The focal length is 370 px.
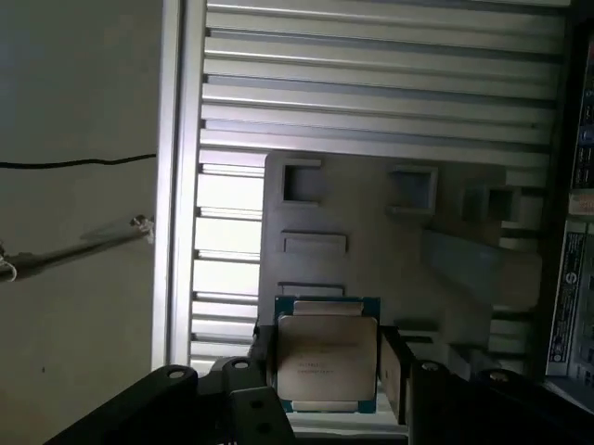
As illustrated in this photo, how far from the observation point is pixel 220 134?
330mm

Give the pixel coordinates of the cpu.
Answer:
[327, 356]

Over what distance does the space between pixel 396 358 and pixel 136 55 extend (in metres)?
1.273

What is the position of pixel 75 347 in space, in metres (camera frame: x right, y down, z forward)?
(-0.746, 0.404, 1.218)

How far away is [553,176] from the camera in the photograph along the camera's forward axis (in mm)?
325

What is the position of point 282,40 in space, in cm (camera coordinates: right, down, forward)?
(-1.4, -16.5, 32.2)

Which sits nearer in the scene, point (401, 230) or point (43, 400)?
point (401, 230)

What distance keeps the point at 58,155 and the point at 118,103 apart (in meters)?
0.253

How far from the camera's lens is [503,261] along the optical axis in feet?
0.641

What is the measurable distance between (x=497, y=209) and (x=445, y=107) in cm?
10.2

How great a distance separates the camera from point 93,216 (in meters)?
1.170

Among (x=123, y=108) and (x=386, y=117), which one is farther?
(x=123, y=108)

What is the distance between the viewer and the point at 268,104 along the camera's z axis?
0.329m

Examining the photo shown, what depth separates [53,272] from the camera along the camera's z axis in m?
1.187

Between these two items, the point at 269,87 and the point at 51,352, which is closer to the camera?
the point at 269,87

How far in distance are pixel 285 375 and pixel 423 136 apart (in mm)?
255

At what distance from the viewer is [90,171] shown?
1.158m

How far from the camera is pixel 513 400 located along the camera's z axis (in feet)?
0.324
